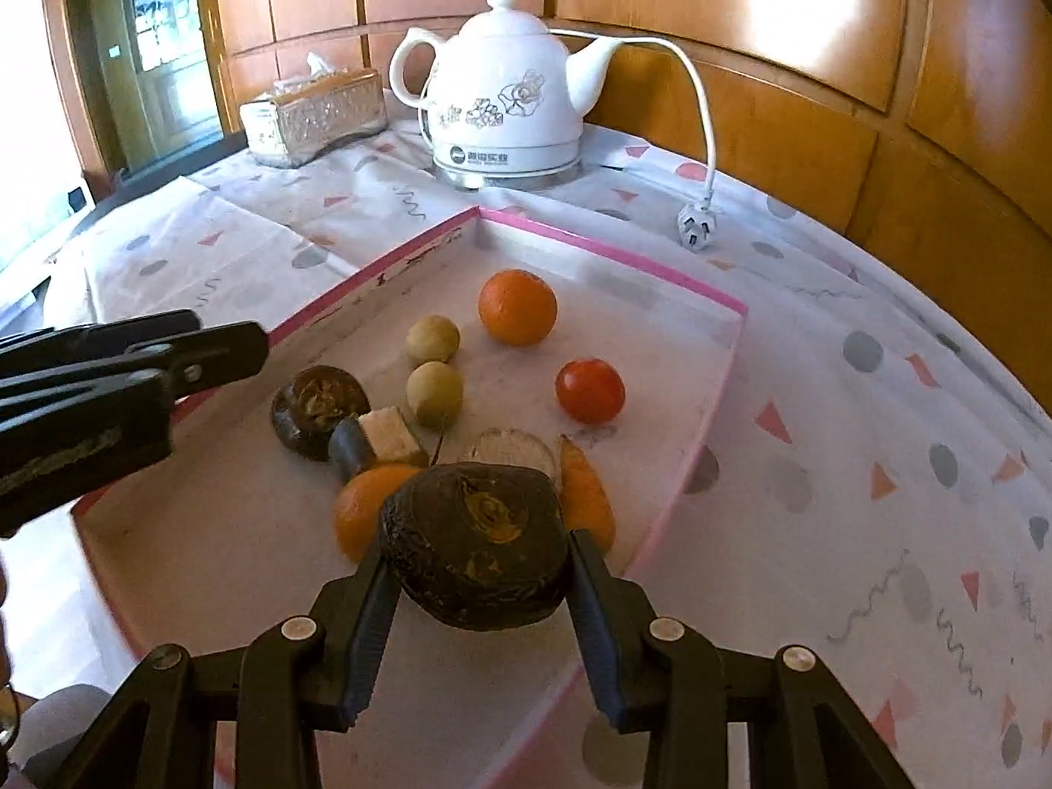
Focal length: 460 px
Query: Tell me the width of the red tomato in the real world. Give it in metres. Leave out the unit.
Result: 0.031
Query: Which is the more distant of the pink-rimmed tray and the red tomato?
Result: pink-rimmed tray
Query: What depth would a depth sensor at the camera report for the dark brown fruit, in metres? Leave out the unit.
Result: 0.179
